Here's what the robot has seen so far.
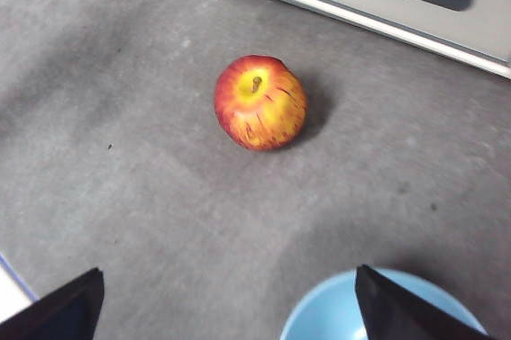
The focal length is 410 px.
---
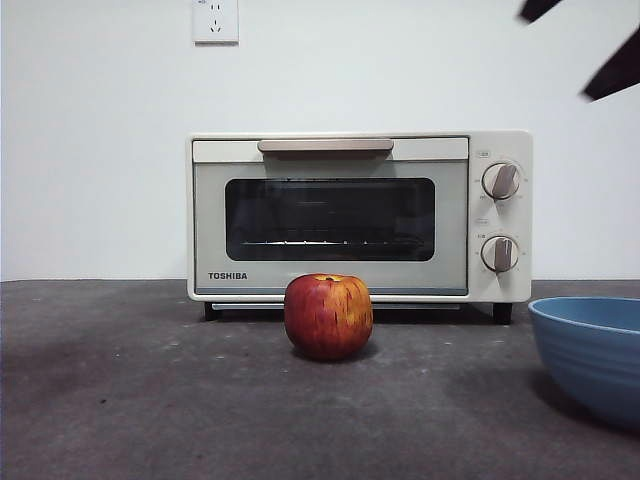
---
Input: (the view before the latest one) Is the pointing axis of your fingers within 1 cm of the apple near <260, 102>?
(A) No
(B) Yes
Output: (A)
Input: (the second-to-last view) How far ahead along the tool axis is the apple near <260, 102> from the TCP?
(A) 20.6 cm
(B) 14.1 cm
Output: (A)
